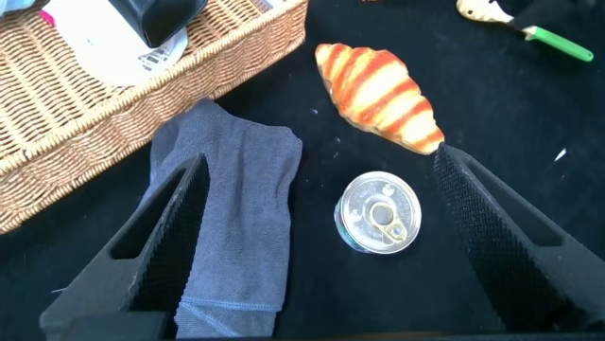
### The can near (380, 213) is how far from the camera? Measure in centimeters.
24.6 cm.

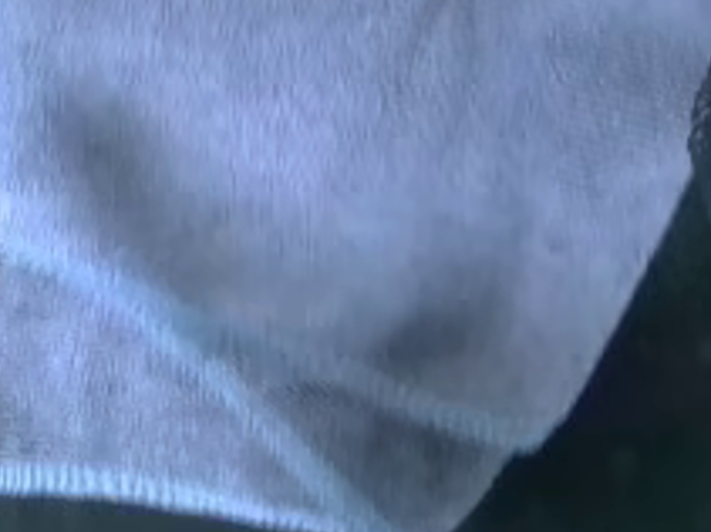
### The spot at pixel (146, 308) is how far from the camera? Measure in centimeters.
17.8 cm.

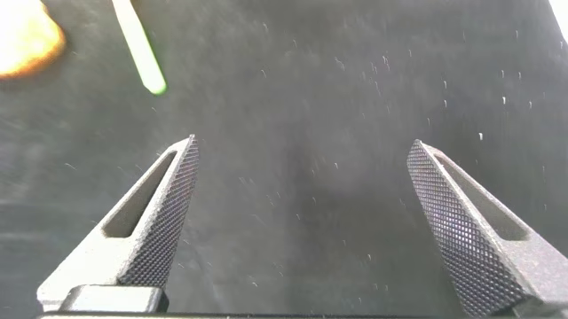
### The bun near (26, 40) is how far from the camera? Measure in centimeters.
24.1 cm.

